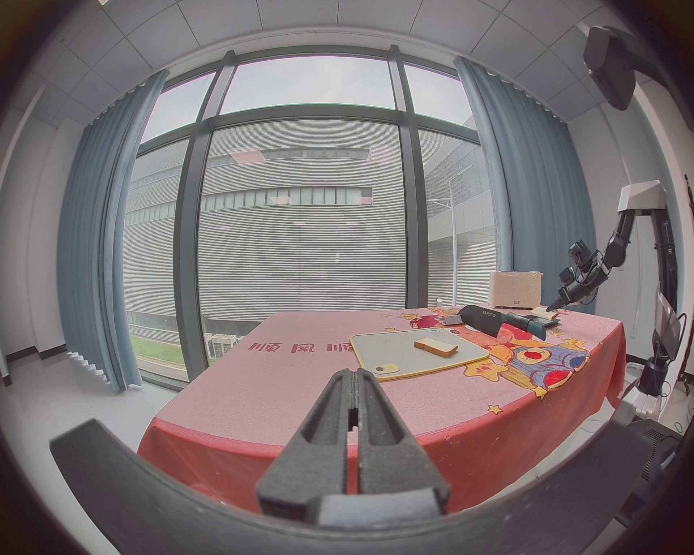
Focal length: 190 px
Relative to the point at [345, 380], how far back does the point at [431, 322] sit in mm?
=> 472
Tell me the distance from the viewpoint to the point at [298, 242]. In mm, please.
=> 1137
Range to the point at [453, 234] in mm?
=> 1197
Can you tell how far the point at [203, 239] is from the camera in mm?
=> 1086
